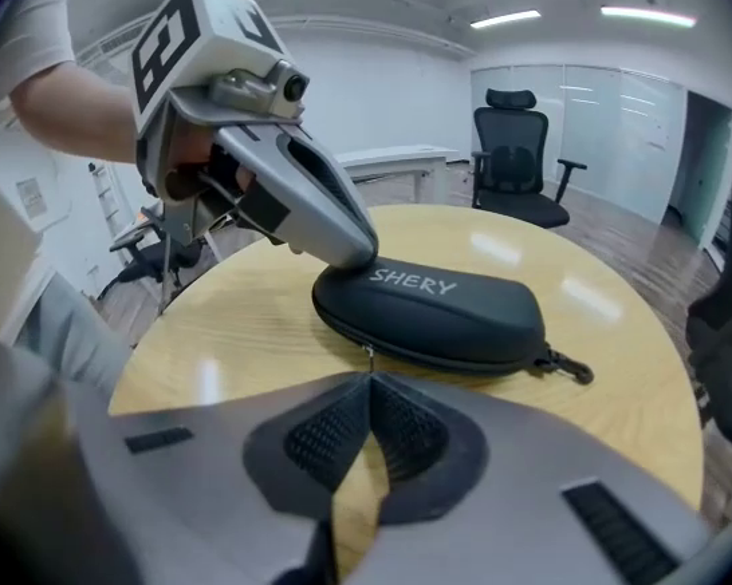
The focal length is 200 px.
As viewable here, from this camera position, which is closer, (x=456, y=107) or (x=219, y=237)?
(x=219, y=237)

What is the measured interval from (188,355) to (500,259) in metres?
0.348

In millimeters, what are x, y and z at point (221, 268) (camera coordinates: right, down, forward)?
(-229, -34, 282)

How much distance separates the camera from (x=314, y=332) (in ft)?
0.563

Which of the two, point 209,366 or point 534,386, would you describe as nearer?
point 534,386

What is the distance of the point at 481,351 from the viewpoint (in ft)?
0.303

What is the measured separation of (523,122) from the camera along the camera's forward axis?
84.7 cm

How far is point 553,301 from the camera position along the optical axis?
0.490ft

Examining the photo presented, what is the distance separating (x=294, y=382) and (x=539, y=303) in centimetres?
21.7

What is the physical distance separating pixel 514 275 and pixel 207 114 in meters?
0.270

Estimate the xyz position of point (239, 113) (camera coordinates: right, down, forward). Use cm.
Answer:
(-6.5, -8.9, 7.0)

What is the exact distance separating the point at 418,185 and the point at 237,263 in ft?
4.093

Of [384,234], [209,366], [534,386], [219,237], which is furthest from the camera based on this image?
[219,237]

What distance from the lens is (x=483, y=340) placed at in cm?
9.1

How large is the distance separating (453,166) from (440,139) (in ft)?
2.260

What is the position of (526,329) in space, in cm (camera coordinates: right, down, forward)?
(8.1, 2.1, 8.8)

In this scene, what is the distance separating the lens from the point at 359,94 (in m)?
2.558

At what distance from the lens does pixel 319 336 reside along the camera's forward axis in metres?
0.168

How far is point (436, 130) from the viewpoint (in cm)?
338.2

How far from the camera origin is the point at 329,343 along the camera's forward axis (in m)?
0.162

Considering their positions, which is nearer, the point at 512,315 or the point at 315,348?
the point at 512,315

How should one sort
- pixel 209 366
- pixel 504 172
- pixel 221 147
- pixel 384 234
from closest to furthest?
pixel 221 147
pixel 209 366
pixel 384 234
pixel 504 172

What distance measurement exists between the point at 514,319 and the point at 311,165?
15.3cm
